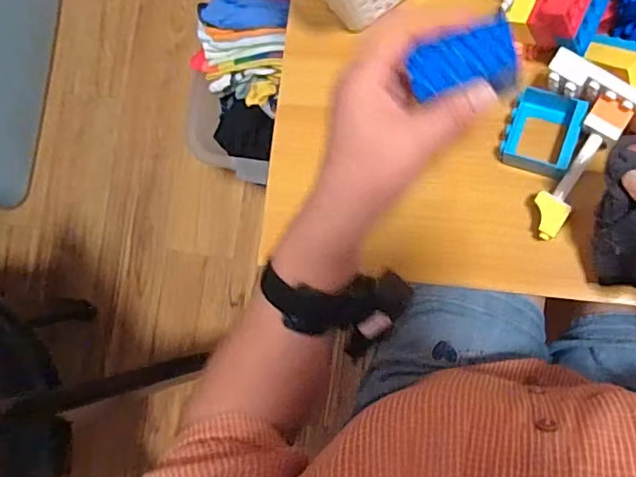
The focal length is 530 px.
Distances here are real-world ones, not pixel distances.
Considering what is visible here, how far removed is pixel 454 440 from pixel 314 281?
5.63 inches

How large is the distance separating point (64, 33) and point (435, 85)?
4.099ft

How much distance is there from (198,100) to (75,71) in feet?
1.846

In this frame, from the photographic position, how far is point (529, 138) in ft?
1.912

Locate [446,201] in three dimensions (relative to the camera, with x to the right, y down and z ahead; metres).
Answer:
(0.128, -0.034, 0.502)

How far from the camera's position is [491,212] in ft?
1.604

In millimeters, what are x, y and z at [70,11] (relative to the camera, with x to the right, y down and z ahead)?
(-522, -492, 1362)

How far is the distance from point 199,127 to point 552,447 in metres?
0.762

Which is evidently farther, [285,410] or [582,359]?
[582,359]

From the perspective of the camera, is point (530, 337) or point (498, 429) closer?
point (498, 429)

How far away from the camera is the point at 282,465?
0.319m

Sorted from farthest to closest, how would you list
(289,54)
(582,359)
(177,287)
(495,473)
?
1. (177,287)
2. (289,54)
3. (582,359)
4. (495,473)

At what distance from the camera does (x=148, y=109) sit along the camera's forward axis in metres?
1.242

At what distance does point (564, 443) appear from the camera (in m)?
0.256

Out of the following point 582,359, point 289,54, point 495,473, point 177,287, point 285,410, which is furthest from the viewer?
point 177,287

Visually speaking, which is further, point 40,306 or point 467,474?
point 40,306

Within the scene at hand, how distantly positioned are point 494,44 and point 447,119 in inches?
1.98

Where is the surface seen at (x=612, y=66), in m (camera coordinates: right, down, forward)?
(0.248, -0.143, 0.417)

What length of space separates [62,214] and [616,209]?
118.1cm

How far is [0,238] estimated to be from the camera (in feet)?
4.349

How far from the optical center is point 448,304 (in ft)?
1.678

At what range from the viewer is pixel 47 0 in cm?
132.9

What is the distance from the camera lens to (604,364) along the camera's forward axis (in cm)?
47.5
